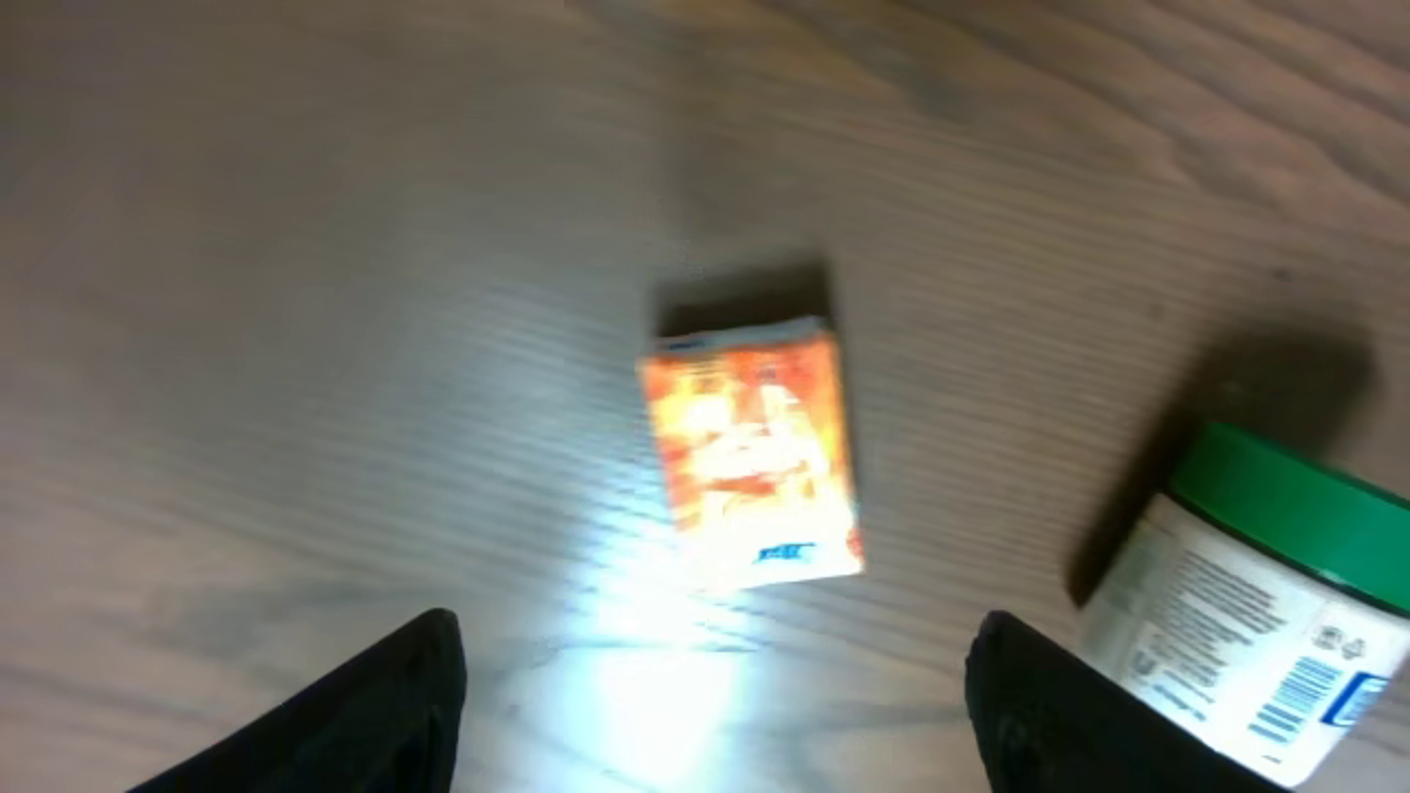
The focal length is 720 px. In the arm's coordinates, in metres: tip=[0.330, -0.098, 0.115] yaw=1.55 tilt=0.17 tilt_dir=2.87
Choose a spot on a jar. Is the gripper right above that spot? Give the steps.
Jar: pixel (1245, 626)
Going straight down, the gripper lands at: (690, 412)
Error right in the image ≈ 0.143 m
Error up in the image ≈ -0.048 m
Image right, in the arm's axes = (cos(yaw), sin(yaw)) = (cos(1.55), sin(1.55)) = (0.021, 1.000)
Image up, in the arm's axes = (-sin(yaw), cos(yaw)) = (-1.000, 0.021)
Move = error right × image right + error up × image up = 0.143 × (0.021, 1.000) + (-0.048) × (-1.000, 0.021) = (0.051, 0.142) m
Target = tip + move = (0.330, -0.098) + (0.051, 0.142) = (0.381, 0.044) m
Length of the move = √(0.051² + 0.142²) = 0.151 m
Lined up (within 0.02 m)? 0.151 ≥ 0.02, so no
